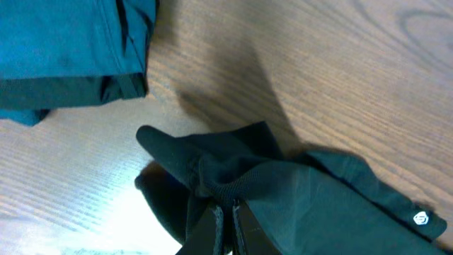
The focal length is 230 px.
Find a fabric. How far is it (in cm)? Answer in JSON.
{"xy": [328, 211], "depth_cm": 31.2}
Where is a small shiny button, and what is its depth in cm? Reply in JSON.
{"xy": [420, 218], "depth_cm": 33.1}
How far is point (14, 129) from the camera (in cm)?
26.2
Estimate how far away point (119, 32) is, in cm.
18.4
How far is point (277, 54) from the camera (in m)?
0.315
